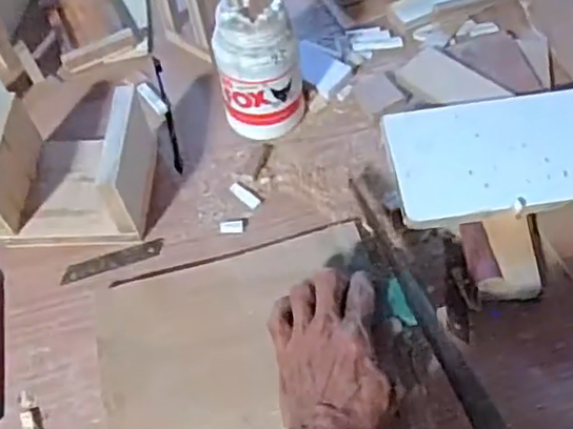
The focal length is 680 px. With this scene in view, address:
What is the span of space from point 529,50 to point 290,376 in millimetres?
436

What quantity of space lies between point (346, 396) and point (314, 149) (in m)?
0.28

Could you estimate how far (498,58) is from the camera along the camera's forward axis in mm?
699

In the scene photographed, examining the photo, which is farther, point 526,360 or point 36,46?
point 36,46

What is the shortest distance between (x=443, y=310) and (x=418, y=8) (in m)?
0.36

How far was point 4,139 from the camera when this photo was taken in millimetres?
603

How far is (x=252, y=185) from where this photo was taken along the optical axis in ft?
2.13

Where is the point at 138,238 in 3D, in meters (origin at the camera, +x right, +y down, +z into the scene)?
(-0.136, 0.022, 0.625)

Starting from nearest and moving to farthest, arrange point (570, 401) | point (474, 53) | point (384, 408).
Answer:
point (384, 408)
point (570, 401)
point (474, 53)

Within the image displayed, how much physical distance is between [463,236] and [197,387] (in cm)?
25.8

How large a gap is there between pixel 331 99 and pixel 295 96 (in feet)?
0.20

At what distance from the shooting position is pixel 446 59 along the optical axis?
69.1 cm

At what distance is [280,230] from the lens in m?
0.62

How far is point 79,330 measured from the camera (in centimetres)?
58.1

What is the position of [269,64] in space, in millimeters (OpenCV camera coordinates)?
(-15, -134, 606)

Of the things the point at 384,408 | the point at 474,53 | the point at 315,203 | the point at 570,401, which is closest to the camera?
the point at 384,408

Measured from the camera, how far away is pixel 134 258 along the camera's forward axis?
0.61 meters

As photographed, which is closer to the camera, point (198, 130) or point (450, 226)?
point (450, 226)

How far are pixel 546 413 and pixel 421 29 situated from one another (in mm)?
430

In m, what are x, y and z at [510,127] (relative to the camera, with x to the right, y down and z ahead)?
(0.201, -0.078, 0.609)

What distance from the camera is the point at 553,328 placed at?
550 millimetres

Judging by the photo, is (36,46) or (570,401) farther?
(36,46)

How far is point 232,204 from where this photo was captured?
0.64 meters
